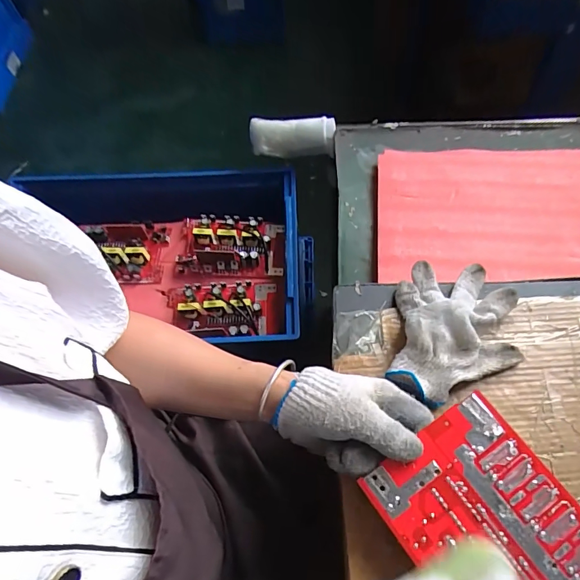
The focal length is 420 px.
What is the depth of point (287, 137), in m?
0.749
